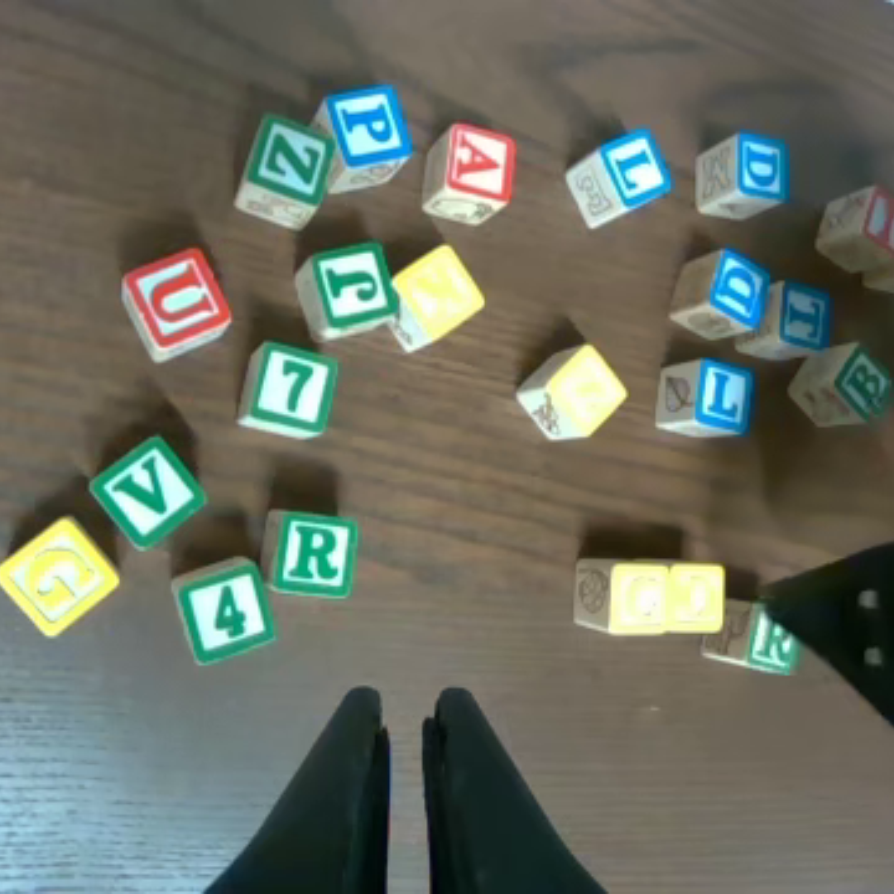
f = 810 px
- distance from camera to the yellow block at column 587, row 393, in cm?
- Its depth is about 34.8 centimeters.
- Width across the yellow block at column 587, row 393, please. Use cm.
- That'd be about 2.9 centimeters.
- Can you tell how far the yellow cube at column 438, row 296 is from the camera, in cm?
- Roughly 32.6 centimeters.
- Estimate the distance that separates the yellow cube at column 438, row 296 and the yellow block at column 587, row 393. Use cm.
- That's roughly 7.8 centimeters.
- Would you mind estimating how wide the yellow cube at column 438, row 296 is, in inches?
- It's about 1.4 inches across.
